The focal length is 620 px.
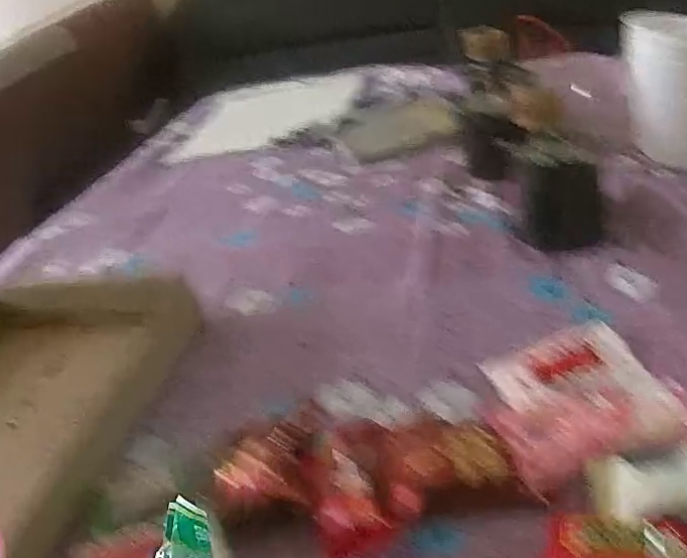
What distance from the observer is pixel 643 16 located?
0.419m

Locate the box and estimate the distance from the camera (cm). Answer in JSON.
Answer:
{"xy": [18, 413], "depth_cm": 33.8}

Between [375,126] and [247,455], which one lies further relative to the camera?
[375,126]

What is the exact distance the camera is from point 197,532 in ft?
0.401

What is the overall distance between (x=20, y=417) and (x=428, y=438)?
0.250 m

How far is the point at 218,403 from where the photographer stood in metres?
0.310

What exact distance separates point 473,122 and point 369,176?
0.333ft

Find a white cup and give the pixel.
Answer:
[673,84]

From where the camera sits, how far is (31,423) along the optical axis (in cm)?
32.6

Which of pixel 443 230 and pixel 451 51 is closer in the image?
pixel 443 230

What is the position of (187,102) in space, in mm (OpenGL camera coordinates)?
(-418, 529, -1726)

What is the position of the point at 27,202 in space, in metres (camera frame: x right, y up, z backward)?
(-0.778, 0.229, -1.437)

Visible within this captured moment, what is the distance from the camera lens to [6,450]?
31.0 centimetres

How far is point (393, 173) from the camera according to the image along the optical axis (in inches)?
19.44

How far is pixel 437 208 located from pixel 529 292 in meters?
0.112

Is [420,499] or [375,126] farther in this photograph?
[375,126]

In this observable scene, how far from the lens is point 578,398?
24.4cm

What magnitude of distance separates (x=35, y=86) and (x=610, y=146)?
1435 millimetres

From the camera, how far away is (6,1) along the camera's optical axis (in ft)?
6.600
